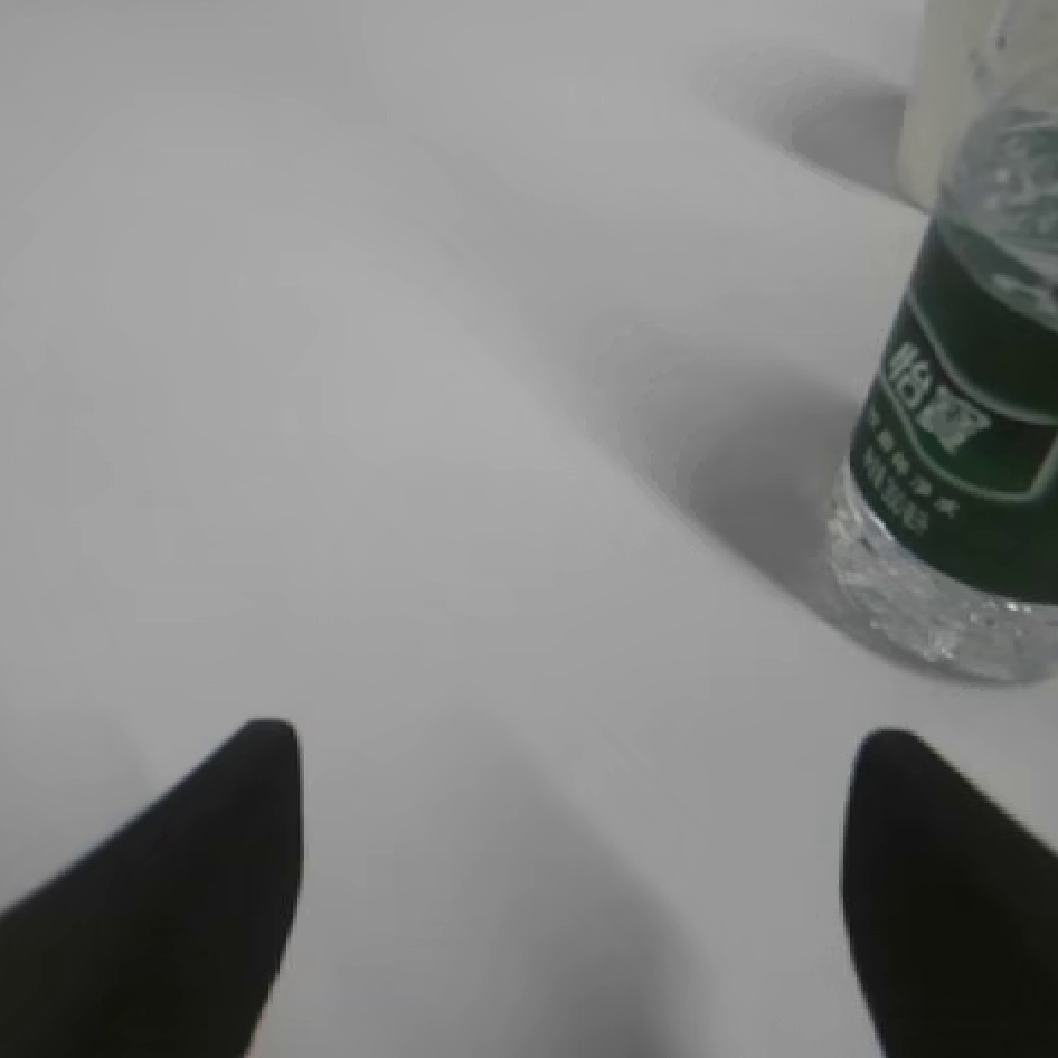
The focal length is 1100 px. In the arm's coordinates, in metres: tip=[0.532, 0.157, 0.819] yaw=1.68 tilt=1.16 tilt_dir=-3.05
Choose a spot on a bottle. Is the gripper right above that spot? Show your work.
Bottle: at (1036, 432)
Spot straight below the gripper: (573, 1004)
Offset right in the picture: about 0.065 m
Offset up in the picture: about 0.058 m
Picture right, in the arm's axes = (cos(yaw), sin(yaw)) = (cos(1.68), sin(1.68)) = (-0.109, 0.994)
Picture up, in the arm's axes = (-sin(yaw), cos(yaw)) = (-0.994, -0.109)
Move = offset right * picture right + offset up * picture up = 0.065 * (-0.109, 0.994) + 0.058 * (-0.994, -0.109) = (-0.065, 0.058) m
New position = tip + move = (0.532, 0.157) + (-0.065, 0.058) = (0.467, 0.215) m
Length of the move = sqrt((-0.065)^2 + 0.058^2) = 0.087 m
Lined up (within 0.02 m)? 0.087 >= 0.02, so no
